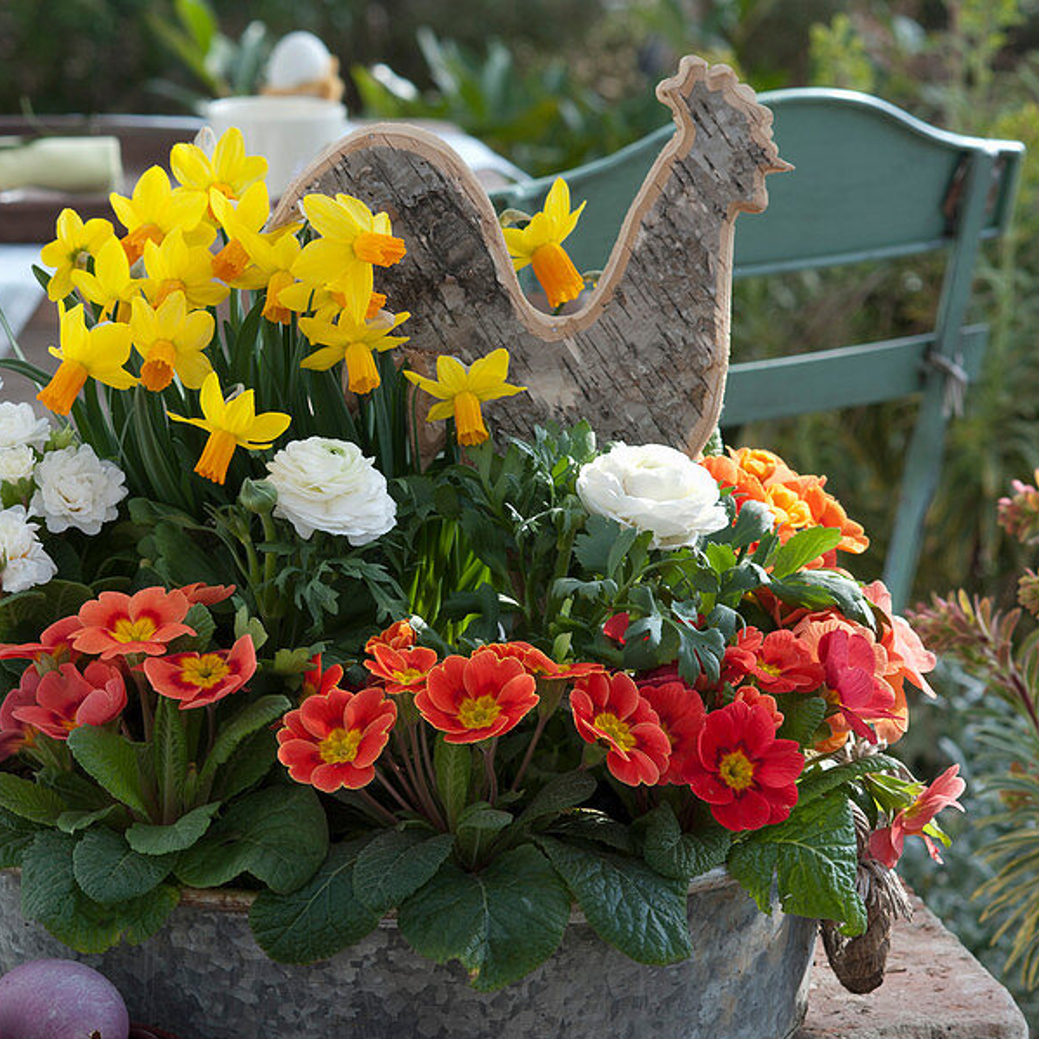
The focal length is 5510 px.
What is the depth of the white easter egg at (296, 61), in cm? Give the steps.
Opposite edges: (267, 61), (336, 61)
True span ~ 3.2 cm
Apparent span = 336 - 267 = 69 px
Distance from the camera = focal length * true span / apparent span = 5510 * 3.2 / 69 = 255.5 cm
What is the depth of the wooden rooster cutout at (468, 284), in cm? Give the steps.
Opposite edges: (276, 207), (765, 207)
True span ~ 16.3 cm
Apparent span = 765 - 276 = 489 px
Distance from the camera = focal length * true span / apparent span = 5510 * 16.3 / 489 = 183.7 cm
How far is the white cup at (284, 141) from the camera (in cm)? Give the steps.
Opposite edges: (204, 115), (345, 115)
True span ~ 6.3 cm
Apparent span = 345 - 204 = 141 px
Distance from the camera = focal length * true span / apparent span = 5510 * 6.3 / 141 = 246.2 cm
